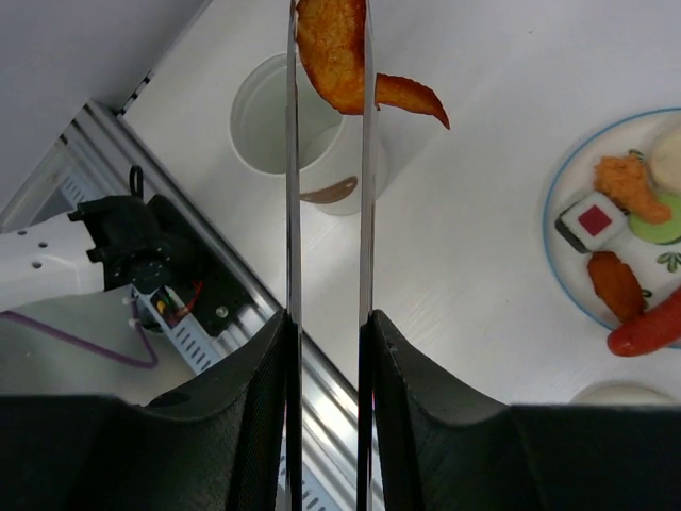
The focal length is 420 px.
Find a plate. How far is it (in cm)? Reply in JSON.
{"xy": [655, 263], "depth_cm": 35.9}
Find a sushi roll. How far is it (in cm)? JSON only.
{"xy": [592, 220], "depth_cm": 35.5}
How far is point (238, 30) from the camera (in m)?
0.535
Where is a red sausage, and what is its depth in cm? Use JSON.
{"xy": [649, 332], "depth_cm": 32.3}
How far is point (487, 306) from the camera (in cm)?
40.7
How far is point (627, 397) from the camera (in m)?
0.351
